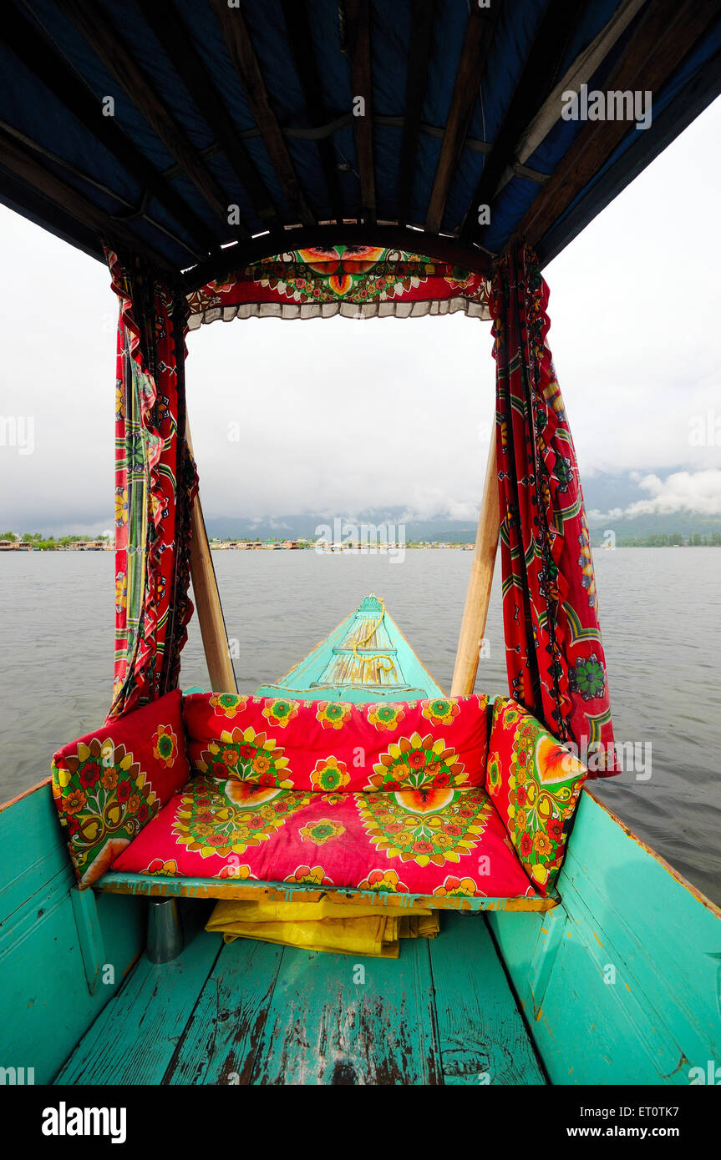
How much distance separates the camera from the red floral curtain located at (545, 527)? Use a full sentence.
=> Looking through the camera, the red floral curtain located at (545, 527) is about 1.60 m away.
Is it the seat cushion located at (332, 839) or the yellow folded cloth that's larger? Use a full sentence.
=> Out of the seat cushion located at (332, 839) and the yellow folded cloth, the one that is bigger in person is the seat cushion.
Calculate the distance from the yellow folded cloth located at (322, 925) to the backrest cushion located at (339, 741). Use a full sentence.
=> The yellow folded cloth located at (322, 925) and the backrest cushion located at (339, 741) are 0.52 m apart.
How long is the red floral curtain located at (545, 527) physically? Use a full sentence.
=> The overall length of the red floral curtain located at (545, 527) works out to 1.61 m.
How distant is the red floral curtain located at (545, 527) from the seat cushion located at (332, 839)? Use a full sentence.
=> The estimated distance from the red floral curtain located at (545, 527) to the seat cushion located at (332, 839) is 1.10 m.
